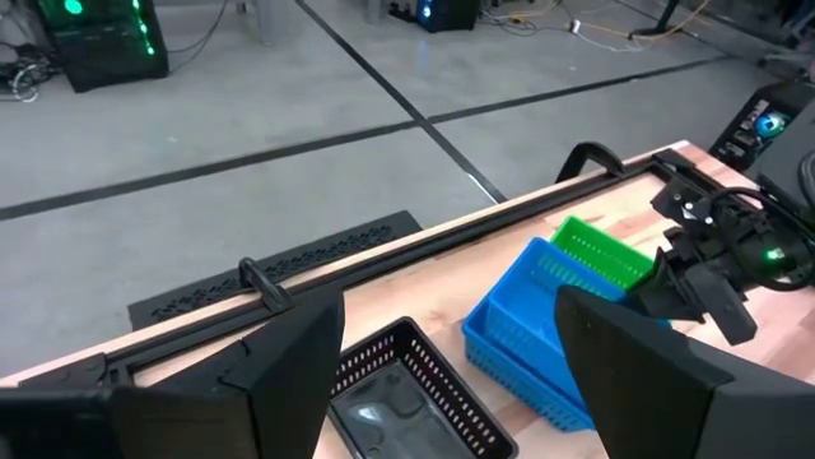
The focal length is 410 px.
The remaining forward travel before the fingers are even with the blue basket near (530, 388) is 22 centimetres.
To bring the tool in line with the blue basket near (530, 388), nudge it right.
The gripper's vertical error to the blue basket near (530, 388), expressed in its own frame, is 21 centimetres down.
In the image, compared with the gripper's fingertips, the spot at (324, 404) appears lower.
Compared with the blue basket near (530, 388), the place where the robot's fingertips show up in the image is higher.
